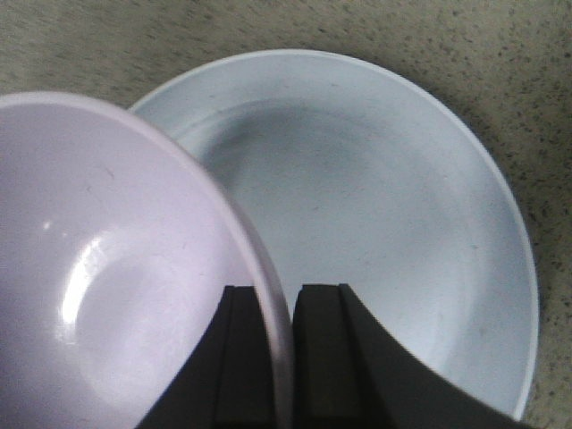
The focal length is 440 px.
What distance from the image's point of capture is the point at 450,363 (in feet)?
0.62

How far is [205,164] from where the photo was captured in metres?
0.22

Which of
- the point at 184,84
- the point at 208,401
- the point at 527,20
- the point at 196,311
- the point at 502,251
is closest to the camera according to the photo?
the point at 208,401

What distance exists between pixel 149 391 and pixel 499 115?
192 mm

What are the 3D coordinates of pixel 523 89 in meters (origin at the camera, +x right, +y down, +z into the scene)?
(0.115, -0.053, 0.215)

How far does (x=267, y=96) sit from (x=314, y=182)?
4.7cm

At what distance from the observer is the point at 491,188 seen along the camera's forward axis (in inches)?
7.25

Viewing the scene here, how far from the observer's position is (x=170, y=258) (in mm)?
143

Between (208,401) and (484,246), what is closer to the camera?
(208,401)

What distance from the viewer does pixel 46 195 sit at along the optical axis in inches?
5.61

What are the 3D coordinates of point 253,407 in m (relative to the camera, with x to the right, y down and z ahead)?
(-0.005, 0.033, 0.070)

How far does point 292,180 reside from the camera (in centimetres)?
21.8

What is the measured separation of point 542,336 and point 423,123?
4.11 inches

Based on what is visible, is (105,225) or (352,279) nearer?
(105,225)

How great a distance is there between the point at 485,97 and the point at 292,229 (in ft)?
0.38

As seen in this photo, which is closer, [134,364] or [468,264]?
[134,364]

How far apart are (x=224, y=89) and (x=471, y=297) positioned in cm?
14.5

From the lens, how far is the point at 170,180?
0.13 meters

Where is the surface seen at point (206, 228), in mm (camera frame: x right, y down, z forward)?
(-24, 8, 132)

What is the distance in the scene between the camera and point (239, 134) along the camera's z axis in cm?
22.1

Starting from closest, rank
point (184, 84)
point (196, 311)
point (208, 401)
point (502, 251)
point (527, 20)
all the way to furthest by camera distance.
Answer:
point (208, 401) → point (196, 311) → point (502, 251) → point (184, 84) → point (527, 20)

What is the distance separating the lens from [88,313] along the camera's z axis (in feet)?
0.50

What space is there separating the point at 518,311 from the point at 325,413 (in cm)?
13.2
